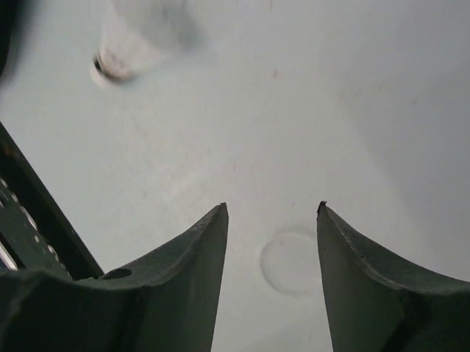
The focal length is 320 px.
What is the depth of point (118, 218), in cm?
30.3
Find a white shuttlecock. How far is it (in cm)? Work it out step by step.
Location: (147, 25)
Endpoints: (101, 41), (187, 41)
Span in the image = 187 - 101 = 86 px
Real span ≈ 6.7 cm
Depth = focal length × real span / span in the image = 320 × 6.7 / 86 = 24.9 cm
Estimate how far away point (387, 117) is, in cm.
25.5
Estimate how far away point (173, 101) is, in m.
0.278
